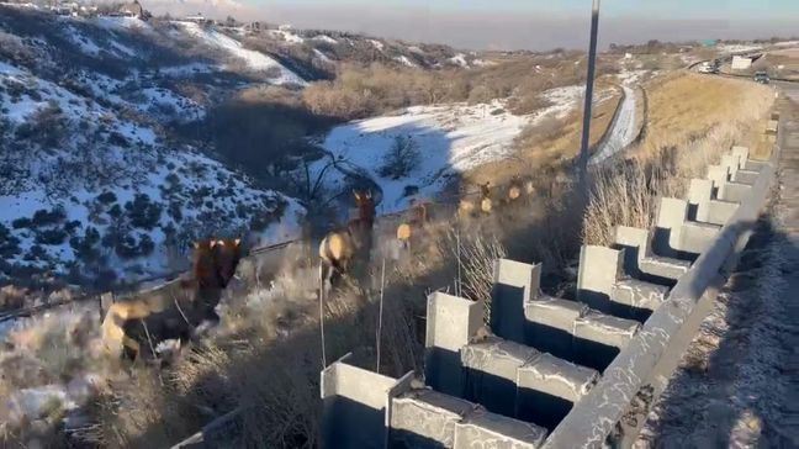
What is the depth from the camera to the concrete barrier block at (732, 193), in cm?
744.1
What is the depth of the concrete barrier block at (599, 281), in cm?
446.1
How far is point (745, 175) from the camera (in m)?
8.055
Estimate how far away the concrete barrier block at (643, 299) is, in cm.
423.4
